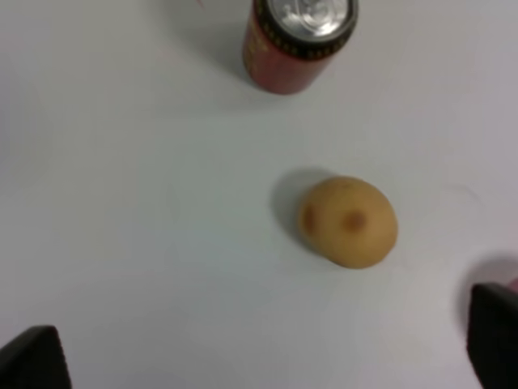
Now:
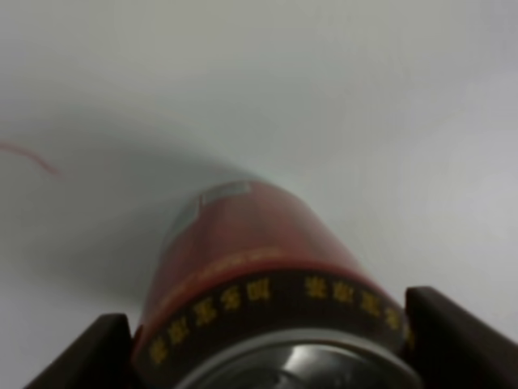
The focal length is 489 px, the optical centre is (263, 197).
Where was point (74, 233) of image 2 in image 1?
[211, 41]
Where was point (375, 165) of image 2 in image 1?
[354, 39]
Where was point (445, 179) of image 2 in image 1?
[387, 53]
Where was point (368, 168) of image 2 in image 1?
[351, 40]
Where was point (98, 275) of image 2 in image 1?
[217, 64]
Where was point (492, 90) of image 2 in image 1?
[411, 15]
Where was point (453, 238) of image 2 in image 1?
[389, 84]
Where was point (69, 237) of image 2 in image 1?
[208, 43]
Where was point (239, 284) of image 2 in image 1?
moved
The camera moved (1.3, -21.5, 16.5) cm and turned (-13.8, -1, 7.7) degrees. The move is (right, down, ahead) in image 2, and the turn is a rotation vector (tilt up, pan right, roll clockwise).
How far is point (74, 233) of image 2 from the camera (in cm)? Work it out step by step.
Same point in image 1: (211, 41)
Lens distortion: small
Corrected for the turn = (211, 41) rotated by (13.8, 1, -7.7) degrees = (183, -92)
Shift in y = -92 - 233 = -325 px
Pixels from centre = -92 - 197 = -289 px
Depth = (focal length × move down - pixels from centre × move ahead) / shift = (489 × (-21.5) - (-289) × 16.5) / (-325) = (-10513.5 - (-4768.5)) / (-325) = -5745 / (-325) = 17.7 cm
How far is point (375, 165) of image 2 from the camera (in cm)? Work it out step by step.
Same point in image 1: (354, 39)
Lens distortion: small
Corrected for the turn = (354, 39) rotated by (13.8, 1, -7.7) degrees = (341, -119)
Shift in y = -119 - 165 = -284 px
Pixels from centre = -119 - 197 = -316 px
Depth = (focal length × move down - pixels from centre × move ahead) / shift = (489 × (-21.5) - (-316) × 16.5) / (-284) = (-10513.5 - (-5214)) / (-284) = -5299.5 / (-284) = 18.7 cm
